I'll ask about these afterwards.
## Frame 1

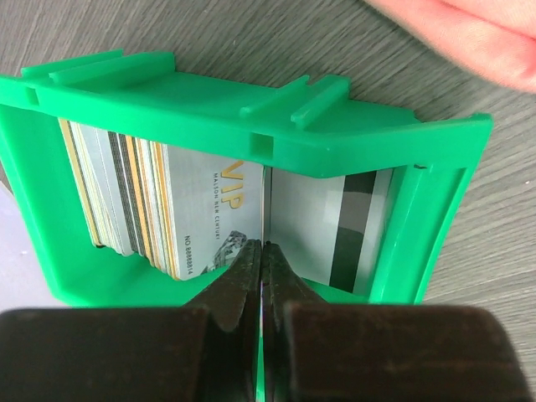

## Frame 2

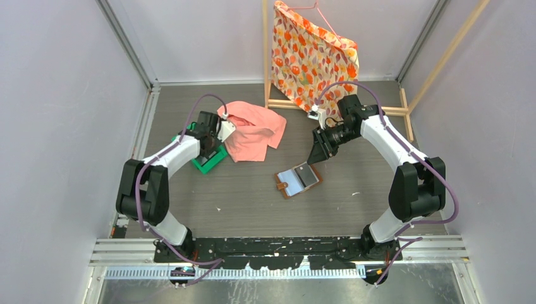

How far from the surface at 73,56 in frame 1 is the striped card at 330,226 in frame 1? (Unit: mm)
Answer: 181 millimetres
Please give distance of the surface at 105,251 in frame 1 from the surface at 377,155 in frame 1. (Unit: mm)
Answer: 173 millimetres
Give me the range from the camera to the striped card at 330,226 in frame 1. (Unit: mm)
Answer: 180 millimetres
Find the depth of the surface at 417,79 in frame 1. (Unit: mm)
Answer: 142 millimetres
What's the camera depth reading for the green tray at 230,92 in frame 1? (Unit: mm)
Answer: 151 millimetres
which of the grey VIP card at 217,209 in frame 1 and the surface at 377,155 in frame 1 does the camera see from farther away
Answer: the grey VIP card at 217,209 in frame 1
